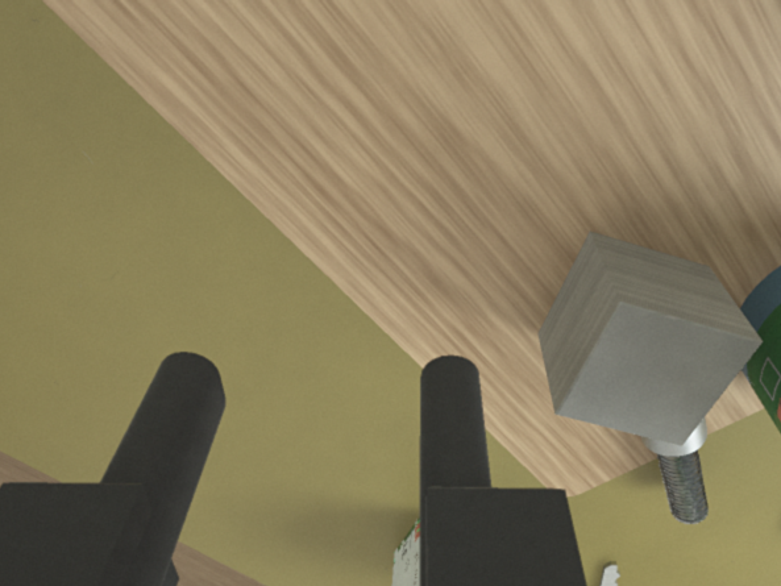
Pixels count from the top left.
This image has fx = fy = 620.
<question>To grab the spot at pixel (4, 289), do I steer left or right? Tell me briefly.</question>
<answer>Pretty sure it's left.</answer>
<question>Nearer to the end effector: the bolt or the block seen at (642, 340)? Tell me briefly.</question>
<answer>Should be the block.</answer>
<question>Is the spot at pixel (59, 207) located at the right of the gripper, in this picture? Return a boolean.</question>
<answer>false</answer>
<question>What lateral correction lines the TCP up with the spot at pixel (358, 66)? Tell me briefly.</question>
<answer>My estimate is 0.5 centimetres right.</answer>
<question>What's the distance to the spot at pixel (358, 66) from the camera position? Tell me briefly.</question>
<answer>Its depth is about 18.3 centimetres.</answer>
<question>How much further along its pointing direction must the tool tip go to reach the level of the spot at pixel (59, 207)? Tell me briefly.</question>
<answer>8.4 centimetres from the fingertips.</answer>
